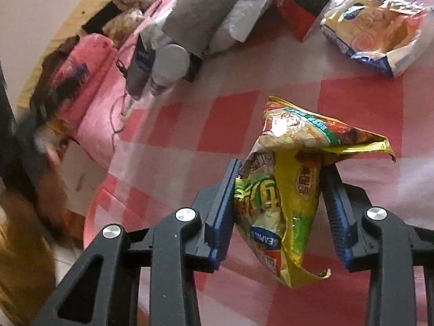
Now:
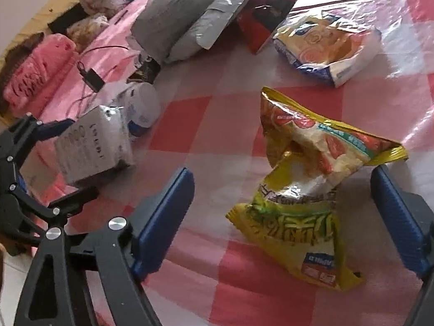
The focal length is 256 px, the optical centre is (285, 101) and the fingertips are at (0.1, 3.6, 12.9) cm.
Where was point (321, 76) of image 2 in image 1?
[377, 66]
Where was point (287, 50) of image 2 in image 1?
[337, 37]
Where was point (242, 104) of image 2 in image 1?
[295, 98]
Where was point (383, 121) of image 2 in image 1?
out of view
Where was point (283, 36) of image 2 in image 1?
[331, 22]
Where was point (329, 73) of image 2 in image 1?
[387, 63]
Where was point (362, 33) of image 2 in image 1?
[418, 15]
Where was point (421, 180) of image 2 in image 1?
out of view
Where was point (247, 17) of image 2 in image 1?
[288, 2]
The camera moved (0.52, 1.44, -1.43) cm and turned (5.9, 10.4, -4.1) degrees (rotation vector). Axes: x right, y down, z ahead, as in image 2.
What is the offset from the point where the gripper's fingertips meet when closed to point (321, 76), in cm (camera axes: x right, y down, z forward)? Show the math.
Match in image 1: (377, 66)
Lens distortion: small
Without the rotation = (377, 66) rotated by (-5.9, -10.4, 4.1) degrees = (328, 98)
Parallax in y = 98 − 76 = 22 px
Pixels from centre = 98 − 101 = -3 px
Depth = (focal length × move down − pixels from centre × move ahead) / parallax = (256 × 1.44 − (-3) × (-1.43)) / 22 = (368.64 − 4.29) / 22 = 364.35 / 22 = 16.6 cm
Right of the camera = (x − centre x) × depth / focal length = (321 − 285) × 16.6 / 256 = 2.3 cm
Down from the camera = (y − centre y) × depth / focal length = (76 − 101) × 16.6 / 256 = -1.6 cm
Offset = (right, down, depth) − fingertips = (2.3, -1.6, 16.6) − (0.1, 3.6, 12.9) = (2.2, -5.2, 3.7) cm
If I closed now, would that point be between the fingertips? no
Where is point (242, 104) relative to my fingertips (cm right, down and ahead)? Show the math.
Match in image 1: (295, 98)
Lens distortion: small
Without the rotation = (295, 98) rotated by (-5.9, -10.4, 4.1) degrees = (247, 124)
Parallax in y = 124 − 104 = 20 px
Pixels from centre = 124 − 101 = 23 px
Depth = (focal length × move down − pixels from centre × move ahead) / parallax = (256 × 1.44 − 23 × (-1.43)) / 20 = (368.64 − (-32.89)) / 20 = 401.53 / 20 = 20.1 cm
Right of the camera = (x − centre x) × depth / focal length = (242 − 285) × 20.1 / 256 = -3.4 cm
Down from the camera = (y − centre y) × depth / focal length = (104 − 101) × 20.1 / 256 = 0.2 cm
Offset = (right, down, depth) − fingertips = (-3.4, 0.2, 20.1) − (0.1, 3.6, 12.9) = (-3.5, -3.4, 7.2) cm
If I closed now, would that point be between the fingertips? no
